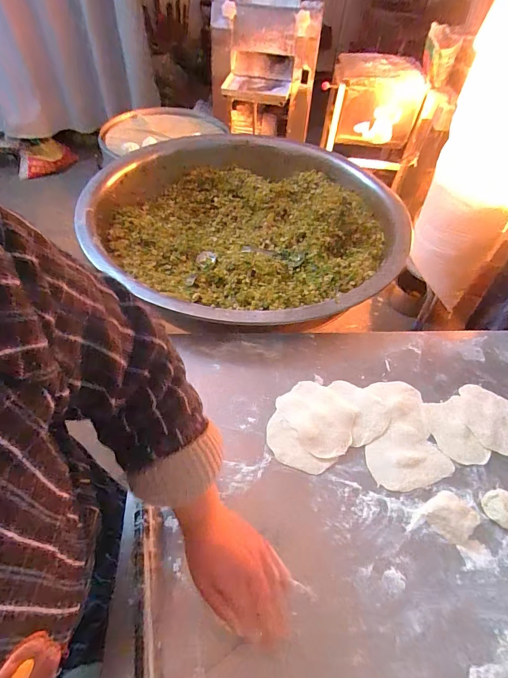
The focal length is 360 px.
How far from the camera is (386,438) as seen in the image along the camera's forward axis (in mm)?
532

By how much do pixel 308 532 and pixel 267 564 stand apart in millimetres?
101

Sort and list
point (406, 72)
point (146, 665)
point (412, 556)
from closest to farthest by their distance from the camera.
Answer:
point (146, 665), point (412, 556), point (406, 72)

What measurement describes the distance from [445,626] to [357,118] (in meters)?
2.37

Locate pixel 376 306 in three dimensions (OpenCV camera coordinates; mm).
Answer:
(634, -169, 1841)

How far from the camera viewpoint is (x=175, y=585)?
41.1 centimetres

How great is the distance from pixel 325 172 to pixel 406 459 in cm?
83.5

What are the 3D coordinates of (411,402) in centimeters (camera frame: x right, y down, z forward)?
(25.5, 10.2, 57.5)

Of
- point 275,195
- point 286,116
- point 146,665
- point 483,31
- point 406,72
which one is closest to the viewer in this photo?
point 146,665

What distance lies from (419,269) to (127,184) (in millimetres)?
1272

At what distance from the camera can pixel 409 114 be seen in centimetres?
202.7

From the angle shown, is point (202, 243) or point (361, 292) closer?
point (361, 292)

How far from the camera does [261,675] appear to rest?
0.37 m

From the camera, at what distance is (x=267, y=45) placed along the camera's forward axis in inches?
74.70

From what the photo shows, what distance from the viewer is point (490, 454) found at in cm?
53.0

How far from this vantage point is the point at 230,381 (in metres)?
0.58

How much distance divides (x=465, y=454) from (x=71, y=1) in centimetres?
278.5

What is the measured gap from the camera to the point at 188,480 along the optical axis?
0.36 m

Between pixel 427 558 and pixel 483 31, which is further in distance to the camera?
pixel 483 31

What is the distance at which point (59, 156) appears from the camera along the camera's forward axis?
2.32 meters

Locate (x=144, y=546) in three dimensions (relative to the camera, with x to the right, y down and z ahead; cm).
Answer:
(-12.7, 24.1, 41.3)

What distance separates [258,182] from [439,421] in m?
0.78

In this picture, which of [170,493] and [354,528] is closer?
[170,493]
